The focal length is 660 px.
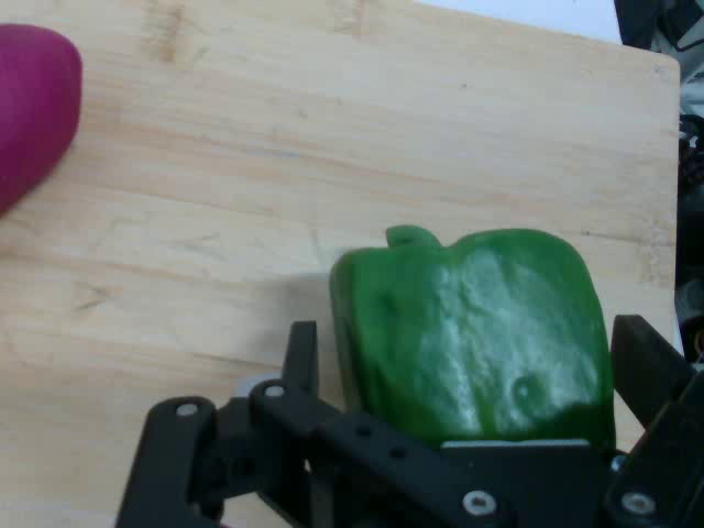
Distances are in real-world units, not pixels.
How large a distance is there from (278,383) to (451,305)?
47 mm

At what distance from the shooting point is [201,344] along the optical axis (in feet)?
0.670

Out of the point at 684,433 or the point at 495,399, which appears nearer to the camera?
the point at 684,433

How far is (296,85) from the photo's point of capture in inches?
9.14

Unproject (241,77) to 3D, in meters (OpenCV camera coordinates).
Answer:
(-0.038, -0.064, 0.231)

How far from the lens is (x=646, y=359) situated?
6.29 inches

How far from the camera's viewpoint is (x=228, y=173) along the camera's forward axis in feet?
0.723

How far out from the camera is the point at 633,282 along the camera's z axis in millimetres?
228

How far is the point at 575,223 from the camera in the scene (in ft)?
0.757

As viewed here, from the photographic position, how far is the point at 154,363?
201 millimetres

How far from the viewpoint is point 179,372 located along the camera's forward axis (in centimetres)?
20.1

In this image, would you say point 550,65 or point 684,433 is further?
point 550,65

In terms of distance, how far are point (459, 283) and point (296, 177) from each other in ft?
0.269

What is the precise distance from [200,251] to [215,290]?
1.4cm

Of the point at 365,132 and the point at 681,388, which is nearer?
the point at 681,388

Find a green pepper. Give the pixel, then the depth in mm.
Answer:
[473, 329], 159 mm

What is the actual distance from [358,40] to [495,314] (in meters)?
0.126

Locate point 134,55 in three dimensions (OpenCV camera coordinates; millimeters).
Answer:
(-74, -71, 228)
